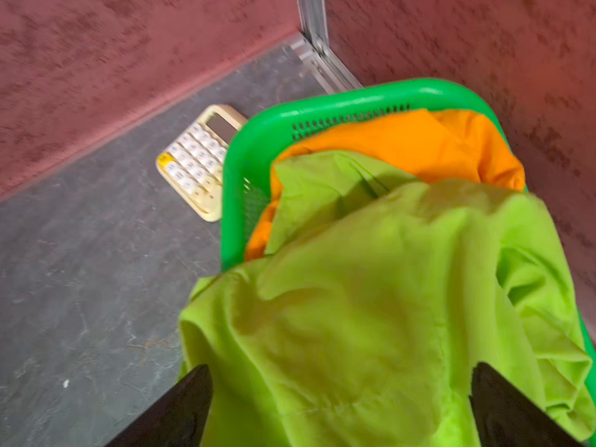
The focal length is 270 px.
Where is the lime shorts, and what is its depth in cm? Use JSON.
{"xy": [372, 307], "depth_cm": 15.3}
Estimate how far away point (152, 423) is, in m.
0.069
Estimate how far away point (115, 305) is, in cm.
32.1
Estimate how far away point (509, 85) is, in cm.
23.7
